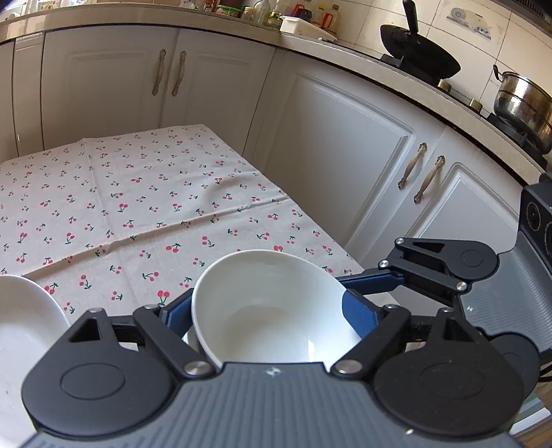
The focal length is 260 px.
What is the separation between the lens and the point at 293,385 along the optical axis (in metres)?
0.050

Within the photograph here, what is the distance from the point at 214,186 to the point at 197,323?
0.286 metres

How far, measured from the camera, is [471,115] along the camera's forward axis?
1.263 feet

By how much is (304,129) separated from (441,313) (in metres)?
0.800

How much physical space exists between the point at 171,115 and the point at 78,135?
0.993 ft

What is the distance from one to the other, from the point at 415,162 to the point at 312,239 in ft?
1.345

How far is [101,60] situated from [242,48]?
447 mm

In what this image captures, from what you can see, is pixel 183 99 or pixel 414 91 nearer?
pixel 414 91

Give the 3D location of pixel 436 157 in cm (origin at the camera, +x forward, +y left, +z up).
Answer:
(51.6, -39.7, 18.1)

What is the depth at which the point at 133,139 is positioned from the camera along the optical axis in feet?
1.382

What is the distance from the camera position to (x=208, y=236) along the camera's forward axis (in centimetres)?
30.5

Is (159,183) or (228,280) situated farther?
(159,183)

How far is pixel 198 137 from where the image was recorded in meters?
0.494

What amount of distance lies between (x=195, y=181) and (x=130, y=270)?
188 mm

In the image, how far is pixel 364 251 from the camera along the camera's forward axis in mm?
757

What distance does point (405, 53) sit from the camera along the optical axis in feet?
1.927

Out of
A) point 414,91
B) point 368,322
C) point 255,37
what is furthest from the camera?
point 255,37

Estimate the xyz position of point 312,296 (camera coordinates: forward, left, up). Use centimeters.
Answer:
(18.3, -2.8, -4.7)

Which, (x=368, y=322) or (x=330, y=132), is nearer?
(x=368, y=322)

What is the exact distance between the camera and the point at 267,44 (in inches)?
28.42

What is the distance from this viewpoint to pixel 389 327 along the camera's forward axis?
0.267 feet

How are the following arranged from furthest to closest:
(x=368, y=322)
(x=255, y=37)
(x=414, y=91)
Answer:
(x=255, y=37)
(x=414, y=91)
(x=368, y=322)

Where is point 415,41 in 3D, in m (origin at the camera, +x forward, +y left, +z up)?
(0.516, -0.425, 0.568)
